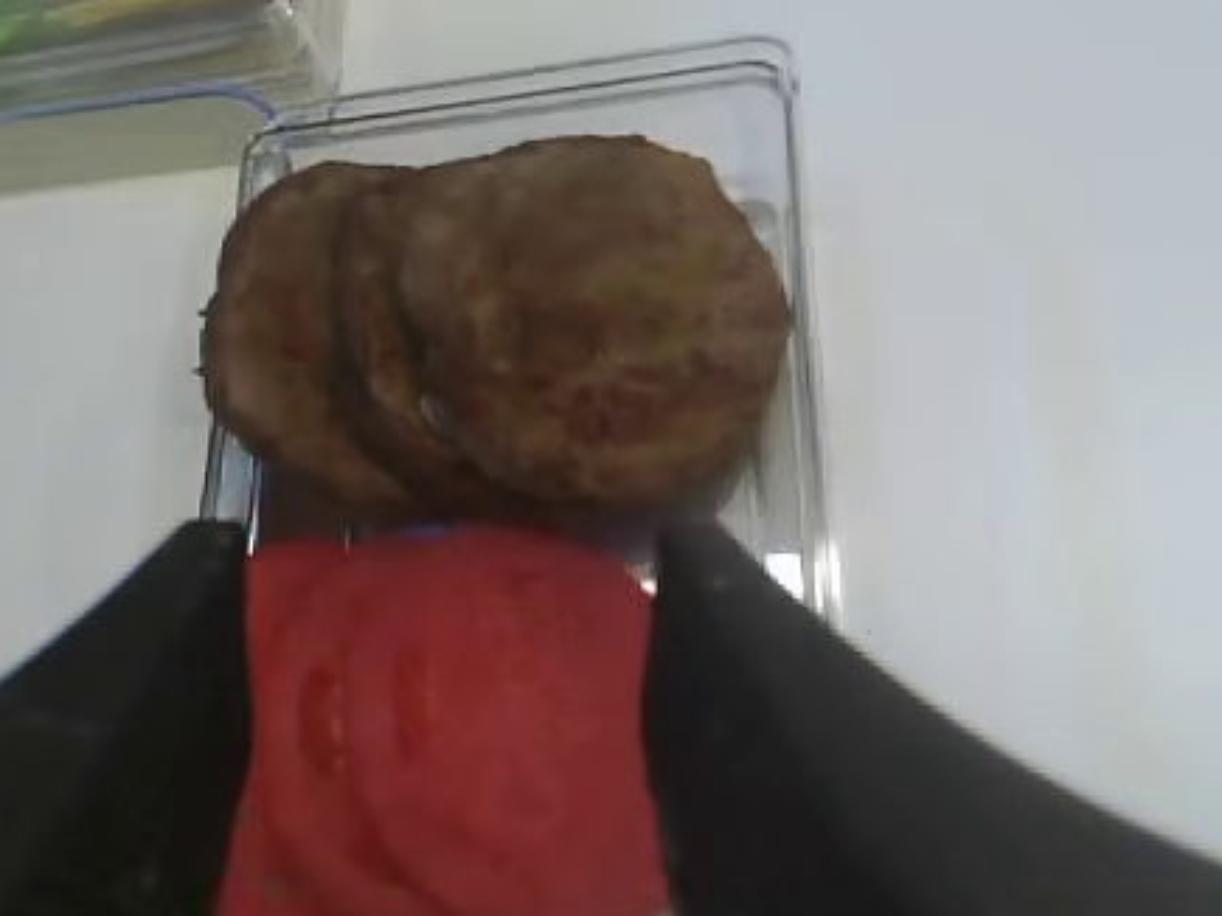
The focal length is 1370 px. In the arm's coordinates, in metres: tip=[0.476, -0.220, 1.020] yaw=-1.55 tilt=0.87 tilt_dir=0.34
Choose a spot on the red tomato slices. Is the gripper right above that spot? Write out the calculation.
Red tomato slices: at (459, 734)
Spot straight below the gripper: (768, 824)
Gap right in the picture ≈ -0.054 m
Gap up in the picture ≈ 0.015 m
Picture right, in the arm's axes = (cos(yaw), sin(yaw)) = (cos(-1.55), sin(-1.55)) = (0.021, -1.000)
Picture up, in the arm's axes = (-sin(yaw), cos(yaw)) = (1.000, 0.021)
Move = gap right × picture right + gap up × picture up = -0.054 × (0.021, -1.000) + 0.015 × (1.000, 0.021) = (0.014, 0.054) m
Target = tip + move = (0.476, -0.220) + (0.014, 0.054) = (0.490, -0.166) m
Length of the move = √(0.014² + 0.054²) = 0.056 m
Lined up (within 0.02 m)? 0.056 ≥ 0.02, so no
